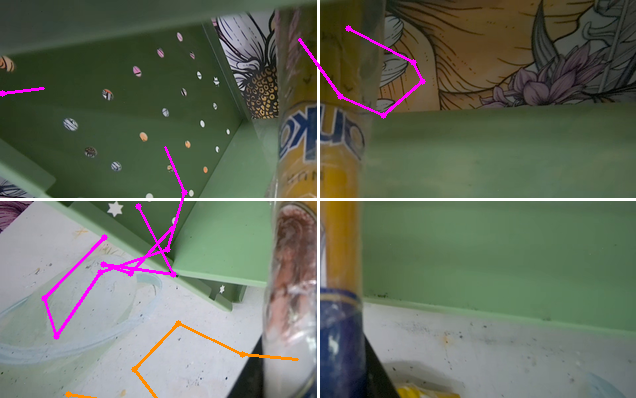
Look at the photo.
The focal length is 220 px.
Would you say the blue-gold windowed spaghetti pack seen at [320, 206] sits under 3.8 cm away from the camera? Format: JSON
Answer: {"answer": false}
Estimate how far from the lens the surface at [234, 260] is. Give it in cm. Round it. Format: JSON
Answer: {"answer_cm": 17}
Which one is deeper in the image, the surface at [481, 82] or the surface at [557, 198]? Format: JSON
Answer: {"answer": "surface at [481, 82]"}
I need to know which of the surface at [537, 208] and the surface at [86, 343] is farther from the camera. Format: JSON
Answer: {"answer": "surface at [86, 343]"}
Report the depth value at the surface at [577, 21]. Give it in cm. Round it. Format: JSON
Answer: {"answer_cm": 21}
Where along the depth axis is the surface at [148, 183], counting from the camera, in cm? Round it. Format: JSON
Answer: {"answer_cm": 17}
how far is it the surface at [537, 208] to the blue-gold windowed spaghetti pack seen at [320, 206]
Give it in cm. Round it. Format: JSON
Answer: {"answer_cm": 18}
